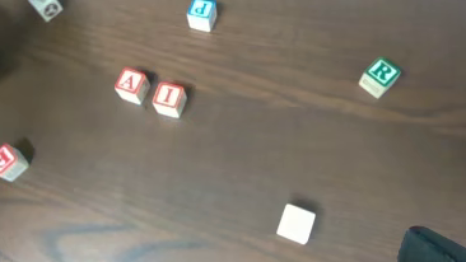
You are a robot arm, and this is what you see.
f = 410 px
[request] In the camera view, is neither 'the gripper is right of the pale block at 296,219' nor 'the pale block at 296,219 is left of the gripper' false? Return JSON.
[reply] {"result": "no"}
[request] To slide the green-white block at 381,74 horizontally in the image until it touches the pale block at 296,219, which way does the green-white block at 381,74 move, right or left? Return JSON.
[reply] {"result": "left"}
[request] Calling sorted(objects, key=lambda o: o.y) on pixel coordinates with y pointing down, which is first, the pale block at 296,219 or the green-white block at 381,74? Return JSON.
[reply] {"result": "the green-white block"}
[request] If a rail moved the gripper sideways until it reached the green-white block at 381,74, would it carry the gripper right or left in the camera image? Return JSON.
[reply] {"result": "right"}
